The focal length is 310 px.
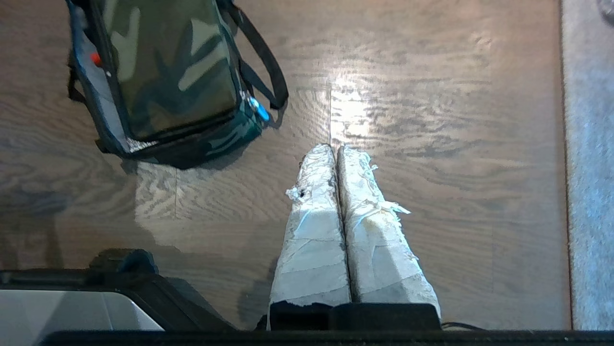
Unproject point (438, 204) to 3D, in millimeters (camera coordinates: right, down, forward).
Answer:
(241, 57, 576)

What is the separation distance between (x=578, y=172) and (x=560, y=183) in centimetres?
4.0

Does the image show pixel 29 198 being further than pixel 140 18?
Yes

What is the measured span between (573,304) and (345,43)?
651 mm

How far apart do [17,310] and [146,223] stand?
0.257 m

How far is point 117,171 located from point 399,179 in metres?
0.534

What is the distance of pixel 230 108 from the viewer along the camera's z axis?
428 millimetres

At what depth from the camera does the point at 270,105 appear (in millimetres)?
584

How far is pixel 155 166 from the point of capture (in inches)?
23.20

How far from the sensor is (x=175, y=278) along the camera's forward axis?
0.576 meters

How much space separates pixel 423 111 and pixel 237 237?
0.423 meters

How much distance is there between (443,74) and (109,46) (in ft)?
1.849

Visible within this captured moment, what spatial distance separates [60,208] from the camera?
587 millimetres

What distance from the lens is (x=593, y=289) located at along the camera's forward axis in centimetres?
57.5

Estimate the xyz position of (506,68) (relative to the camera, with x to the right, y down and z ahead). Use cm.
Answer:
(37.8, -20.2, 58.9)

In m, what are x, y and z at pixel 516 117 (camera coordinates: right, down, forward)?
(0.394, -0.106, 0.583)

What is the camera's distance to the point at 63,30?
608 millimetres

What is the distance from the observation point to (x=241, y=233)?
0.579 metres

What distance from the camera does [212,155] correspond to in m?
0.550

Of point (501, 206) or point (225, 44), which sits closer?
point (225, 44)
